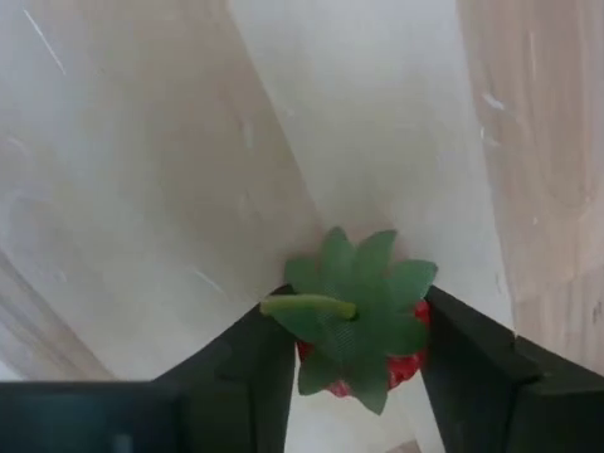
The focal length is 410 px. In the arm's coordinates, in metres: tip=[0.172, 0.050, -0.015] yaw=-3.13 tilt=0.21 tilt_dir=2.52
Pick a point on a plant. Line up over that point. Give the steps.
Plant: pixel (355, 315)
Spot straight below the gripper: (356, 299)
Offset right in the picture ≈ -0.004 m
Offset up in the picture ≈ 0.006 m (measured parallel to the ground, though from here the point appears below the landing spot)
Picture right, in the arm's axes = (cos(yaw), sin(yaw)) = (cos(-3.13), sin(-3.13)) = (-1.000, -0.012)
Picture up, in the arm's axes = (-sin(yaw), cos(yaw)) = (0.012, -1.000)
Move = offset right * picture right + offset up * picture up = -0.004 * (-1.000, -0.012) + 0.006 * (0.012, -1.000) = (0.004, -0.006) m
Goal = tip + move = (0.172, 0.050) + (0.004, -0.006) = (0.176, 0.044) m
Length of the move = sqrt(0.004^2 + (-0.006)^2) = 0.007 m
Lined up already (within 0.02 m)? 0.007 < 0.02, so yes
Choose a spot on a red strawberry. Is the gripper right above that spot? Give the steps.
Red strawberry: pixel (403, 365)
Spot straight below the gripper: (356, 299)
Offset right in the picture ≈ 0.006 m
Offset up in the picture ≈ -0.004 m
Picture right, in the arm's axes = (cos(yaw), sin(yaw)) = (cos(-3.13), sin(-3.13)) = (-1.000, -0.012)
Picture up, in the arm's axes = (-sin(yaw), cos(yaw)) = (0.012, -1.000)
Move = offset right * picture right + offset up * picture up = 0.006 * (-1.000, -0.012) + (-0.004) * (0.012, -1.000) = (-0.006, 0.004) m
Goal = tip + move = (0.172, 0.050) + (-0.006, 0.004) = (0.166, 0.054) m
Length of the move = sqrt((-0.006)^2 + 0.004^2) = 0.007 m
Lined up (within 0.02 m)? 0.007 < 0.02, so yes
